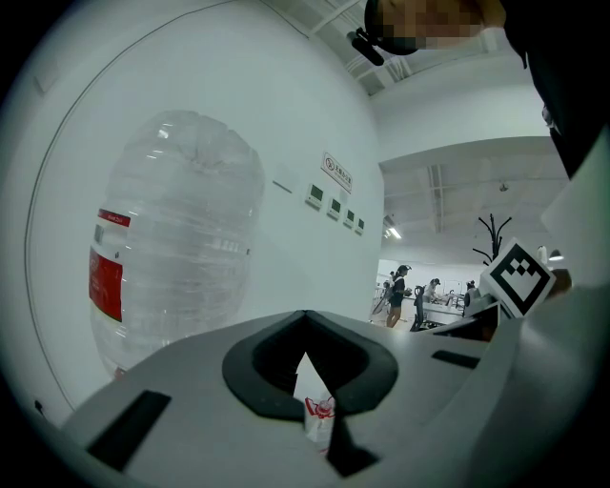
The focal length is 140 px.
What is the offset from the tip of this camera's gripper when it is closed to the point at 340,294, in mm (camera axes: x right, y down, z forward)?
(183, 228, 605)

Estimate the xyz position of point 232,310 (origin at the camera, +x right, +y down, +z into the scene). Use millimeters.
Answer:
(-210, 201, 370)

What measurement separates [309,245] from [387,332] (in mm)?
507

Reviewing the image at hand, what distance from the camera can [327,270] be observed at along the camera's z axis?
25.41 inches

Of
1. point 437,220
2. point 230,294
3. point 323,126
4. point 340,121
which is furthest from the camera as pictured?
point 437,220

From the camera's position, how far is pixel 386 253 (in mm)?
4851

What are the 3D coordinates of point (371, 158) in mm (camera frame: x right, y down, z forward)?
(558, -693, 1040)

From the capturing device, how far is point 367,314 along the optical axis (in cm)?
94.7

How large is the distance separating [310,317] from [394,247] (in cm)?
590.7

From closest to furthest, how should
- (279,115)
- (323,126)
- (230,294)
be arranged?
(230,294) → (279,115) → (323,126)

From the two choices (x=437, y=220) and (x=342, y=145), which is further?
(x=437, y=220)

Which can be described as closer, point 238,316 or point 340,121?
point 238,316

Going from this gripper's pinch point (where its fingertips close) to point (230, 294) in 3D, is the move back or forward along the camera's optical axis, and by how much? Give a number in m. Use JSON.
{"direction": "forward", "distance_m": 0.255}

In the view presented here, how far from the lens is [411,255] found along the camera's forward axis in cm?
442.9

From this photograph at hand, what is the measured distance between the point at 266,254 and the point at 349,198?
0.575 m

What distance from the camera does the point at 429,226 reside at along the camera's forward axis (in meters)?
4.087

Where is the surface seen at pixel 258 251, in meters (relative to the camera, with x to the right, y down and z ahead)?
(-0.142, 0.030, 0.435)

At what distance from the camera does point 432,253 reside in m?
4.041

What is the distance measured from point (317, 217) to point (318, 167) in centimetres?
24.2

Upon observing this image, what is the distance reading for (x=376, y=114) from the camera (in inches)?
51.06

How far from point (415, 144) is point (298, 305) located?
4.822 feet

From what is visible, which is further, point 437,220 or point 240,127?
point 437,220

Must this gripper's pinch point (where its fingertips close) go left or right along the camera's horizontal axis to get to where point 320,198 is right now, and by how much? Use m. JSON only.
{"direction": "right", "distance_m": 0.065}

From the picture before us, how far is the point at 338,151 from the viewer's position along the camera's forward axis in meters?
0.730

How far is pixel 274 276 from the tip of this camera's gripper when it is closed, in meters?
0.381

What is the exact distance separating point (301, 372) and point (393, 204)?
4400 millimetres

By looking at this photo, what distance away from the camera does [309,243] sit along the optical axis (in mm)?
575
